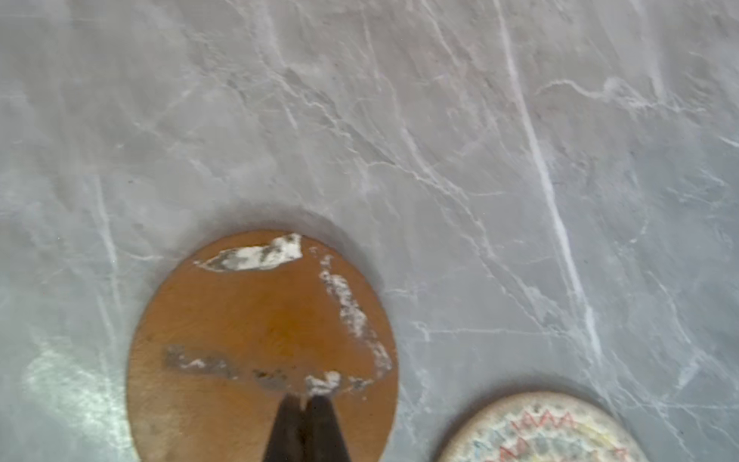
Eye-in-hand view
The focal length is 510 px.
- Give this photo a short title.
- Two round discs on grey marble
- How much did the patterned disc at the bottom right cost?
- I can't tell its price from the photo.
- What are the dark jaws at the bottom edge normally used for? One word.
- Gripping
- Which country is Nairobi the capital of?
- Kenya
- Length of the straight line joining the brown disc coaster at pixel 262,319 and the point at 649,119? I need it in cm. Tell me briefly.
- Roughly 20.4 cm in a straight line.
